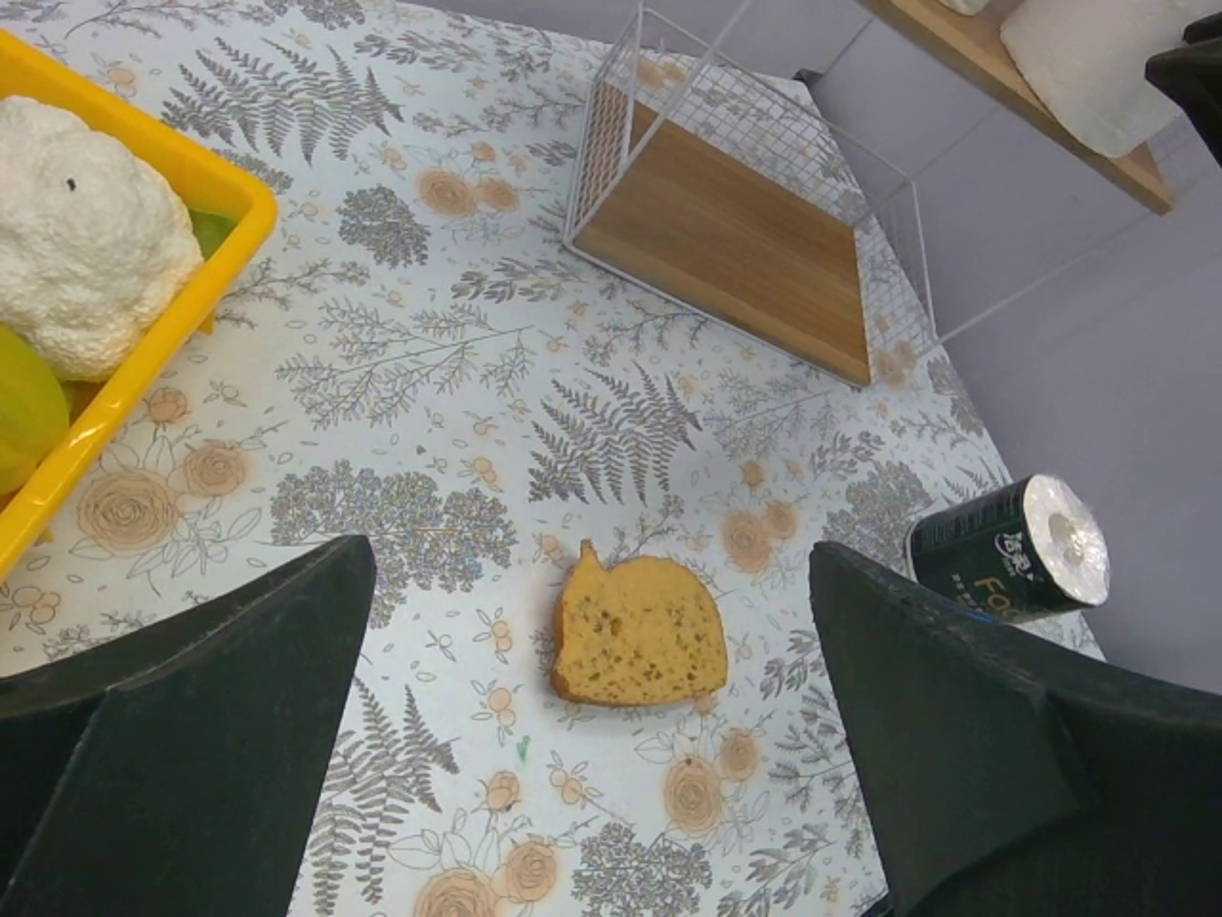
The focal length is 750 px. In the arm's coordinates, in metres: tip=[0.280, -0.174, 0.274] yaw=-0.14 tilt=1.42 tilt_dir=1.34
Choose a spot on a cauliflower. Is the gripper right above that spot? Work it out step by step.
Cauliflower: pixel (100, 249)
Spot straight below the gripper: (313, 742)
Gap right in the image ≈ -0.133 m
Gap up in the image ≈ 0.161 m
Image right, in the arm's axes = (cos(yaw), sin(yaw)) = (cos(-0.14), sin(-0.14)) = (0.990, -0.140)
Image up, in the arm's axes = (-sin(yaw), cos(yaw)) = (0.140, 0.990)
Move = gap right · image right + gap up · image up = -0.133 · (0.990, -0.140) + 0.161 · (0.140, 0.990) = (-0.109, 0.178) m
Goal = tip + move = (0.280, -0.174) + (-0.109, 0.178) = (0.171, 0.004) m
Distance to move = √((-0.109)² + 0.178²) = 0.209 m
Lined up (within 0.02 m)? 0.209 ≥ 0.02, so no
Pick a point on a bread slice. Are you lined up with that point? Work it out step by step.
Bread slice: pixel (638, 621)
Spot straight below the gripper: (313, 742)
Gap right in the image ≈ 0.157 m
Gap up in the image ≈ 0.075 m
Image right, in the arm's axes = (cos(yaw), sin(yaw)) = (cos(-0.14), sin(-0.14)) = (0.990, -0.140)
Image up, in the arm's axes = (-sin(yaw), cos(yaw)) = (0.140, 0.990)
Move = gap right · image right + gap up · image up = 0.157 · (0.990, -0.140) + 0.075 · (0.140, 0.990) = (0.166, 0.052) m
Goal = tip + move = (0.280, -0.174) + (0.166, 0.052) = (0.446, -0.122) m
Distance to move = √(0.166² + 0.052²) = 0.174 m
Lined up (within 0.02 m)? 0.174 ≥ 0.02, so no
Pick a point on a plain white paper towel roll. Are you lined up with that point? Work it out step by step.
Plain white paper towel roll: pixel (1079, 52)
Spot straight below the gripper: (313, 742)
Gap right in the image ≈ 0.274 m
Gap up in the image ≈ 0.335 m
Image right, in the arm's axes = (cos(yaw), sin(yaw)) = (cos(-0.14), sin(-0.14)) = (0.990, -0.140)
Image up, in the arm's axes = (-sin(yaw), cos(yaw)) = (0.140, 0.990)
Move = gap right · image right + gap up · image up = 0.274 · (0.990, -0.140) + 0.335 · (0.140, 0.990) = (0.318, 0.293) m
Goal = tip + move = (0.280, -0.174) + (0.318, 0.293) = (0.598, 0.119) m
Distance to move = √(0.318² + 0.293²) = 0.432 m
Lined up (within 0.02 m)? 0.432 ≥ 0.02, so no
